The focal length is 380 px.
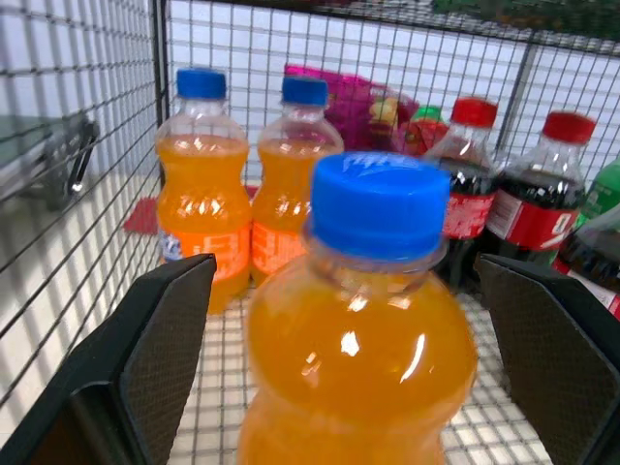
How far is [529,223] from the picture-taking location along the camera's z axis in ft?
0.913

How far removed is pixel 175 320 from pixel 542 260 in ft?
0.960

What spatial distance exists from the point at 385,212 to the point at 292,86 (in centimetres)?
19.4

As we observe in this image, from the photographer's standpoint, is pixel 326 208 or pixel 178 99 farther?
pixel 178 99

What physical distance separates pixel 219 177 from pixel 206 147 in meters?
0.020

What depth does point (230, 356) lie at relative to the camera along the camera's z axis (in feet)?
0.811

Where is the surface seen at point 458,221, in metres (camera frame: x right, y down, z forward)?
(0.106, -0.009, 0.275)

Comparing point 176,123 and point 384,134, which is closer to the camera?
point 176,123

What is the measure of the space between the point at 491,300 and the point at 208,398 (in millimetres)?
177

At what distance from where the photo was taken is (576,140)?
0.260 m

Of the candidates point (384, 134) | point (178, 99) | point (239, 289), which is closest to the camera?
point (178, 99)

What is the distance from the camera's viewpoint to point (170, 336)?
0.235 feet

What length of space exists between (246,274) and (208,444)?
0.392 ft

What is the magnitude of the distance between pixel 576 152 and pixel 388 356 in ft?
0.876

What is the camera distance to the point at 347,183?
0.072 metres

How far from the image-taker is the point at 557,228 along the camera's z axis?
0.275 meters

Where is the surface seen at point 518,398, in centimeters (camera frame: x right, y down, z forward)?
(4.6, 3.7, 8.5)

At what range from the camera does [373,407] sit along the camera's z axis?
0.083m

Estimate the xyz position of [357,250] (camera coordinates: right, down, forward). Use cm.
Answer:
(0.9, 0.3, 7.5)

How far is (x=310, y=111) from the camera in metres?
0.250

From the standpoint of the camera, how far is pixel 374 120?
395mm

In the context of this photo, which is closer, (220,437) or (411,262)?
(411,262)

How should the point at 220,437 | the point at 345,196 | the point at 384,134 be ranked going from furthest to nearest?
the point at 384,134 > the point at 220,437 > the point at 345,196
